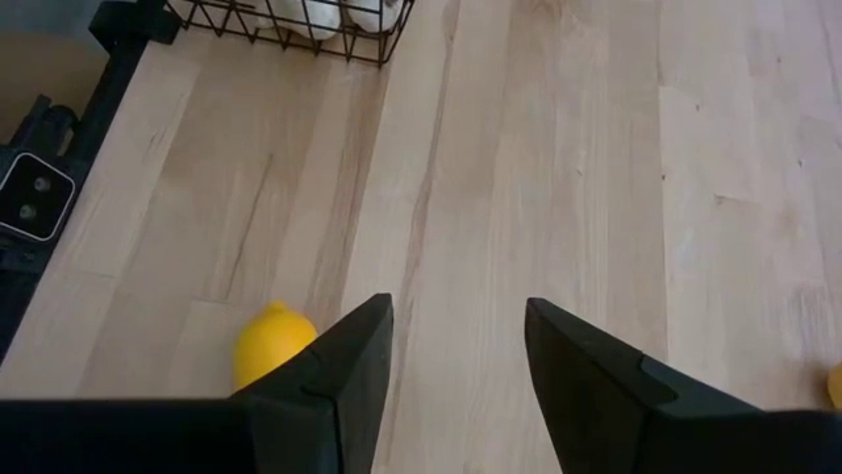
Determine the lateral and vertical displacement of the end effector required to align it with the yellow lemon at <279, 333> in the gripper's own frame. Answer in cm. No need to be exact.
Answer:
Move the gripper 9 cm to the left and 7 cm down.
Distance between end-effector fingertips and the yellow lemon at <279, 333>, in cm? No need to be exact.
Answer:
I'd put it at 15 cm.
